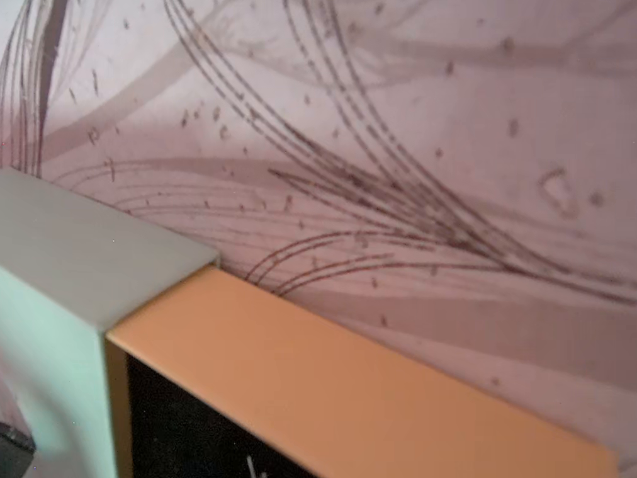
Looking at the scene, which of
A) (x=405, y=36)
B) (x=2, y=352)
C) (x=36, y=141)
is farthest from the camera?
(x=36, y=141)

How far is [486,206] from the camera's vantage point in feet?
0.23

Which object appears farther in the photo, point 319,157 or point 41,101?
point 41,101

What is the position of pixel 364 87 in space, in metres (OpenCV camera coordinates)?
(0.006, -0.022, 0.072)

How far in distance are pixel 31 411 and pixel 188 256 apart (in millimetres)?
58

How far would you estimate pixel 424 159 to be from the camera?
7.2 centimetres

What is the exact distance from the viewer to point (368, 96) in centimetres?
7.3

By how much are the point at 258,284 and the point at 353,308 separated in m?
0.02

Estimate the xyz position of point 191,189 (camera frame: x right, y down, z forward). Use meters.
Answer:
(-0.030, -0.011, 0.094)

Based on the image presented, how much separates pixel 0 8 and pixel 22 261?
2.80 inches

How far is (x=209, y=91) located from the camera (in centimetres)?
8.4

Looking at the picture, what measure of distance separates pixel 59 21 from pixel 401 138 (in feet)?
0.28

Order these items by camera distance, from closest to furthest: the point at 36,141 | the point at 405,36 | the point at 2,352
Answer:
1. the point at 405,36
2. the point at 2,352
3. the point at 36,141

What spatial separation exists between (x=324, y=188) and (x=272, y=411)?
0.04 meters

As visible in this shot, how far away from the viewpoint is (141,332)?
2.84 inches

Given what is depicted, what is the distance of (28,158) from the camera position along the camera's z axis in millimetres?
119

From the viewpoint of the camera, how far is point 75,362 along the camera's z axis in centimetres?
7.5

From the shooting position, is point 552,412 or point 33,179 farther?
point 33,179

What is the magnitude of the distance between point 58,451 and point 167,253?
5.7cm

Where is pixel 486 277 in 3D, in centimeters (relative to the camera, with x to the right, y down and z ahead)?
(2.5, 0.6, 7.4)

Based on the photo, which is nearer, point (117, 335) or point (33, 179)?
point (117, 335)

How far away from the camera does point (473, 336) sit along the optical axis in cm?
7.8

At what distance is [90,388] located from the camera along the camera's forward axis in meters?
0.07
